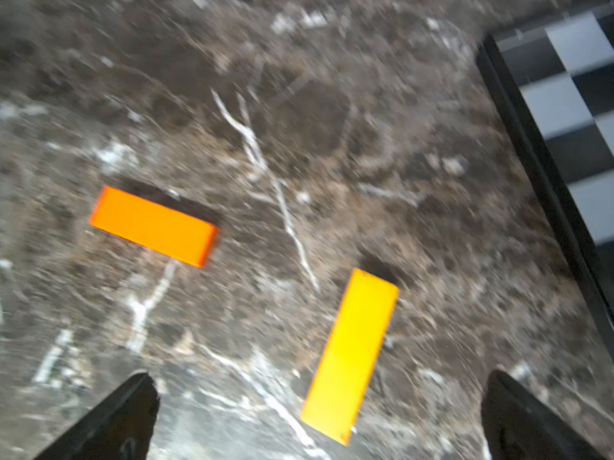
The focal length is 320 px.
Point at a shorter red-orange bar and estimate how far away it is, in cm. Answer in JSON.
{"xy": [142, 222], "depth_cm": 23.1}
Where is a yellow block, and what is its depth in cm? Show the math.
Pixel: (357, 336)
Opposite edges: (325, 347), (374, 365)
Apparent span = √((374 - 325)² + (365 - 347)²) = 52 px
True span ≈ 3.0 cm
Distance from the camera = focal length × true span / apparent span = 320 × 3.0 / 52 = 18.5 cm
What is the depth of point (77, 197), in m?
0.26
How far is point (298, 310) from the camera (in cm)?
22.1
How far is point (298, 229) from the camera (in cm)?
23.3
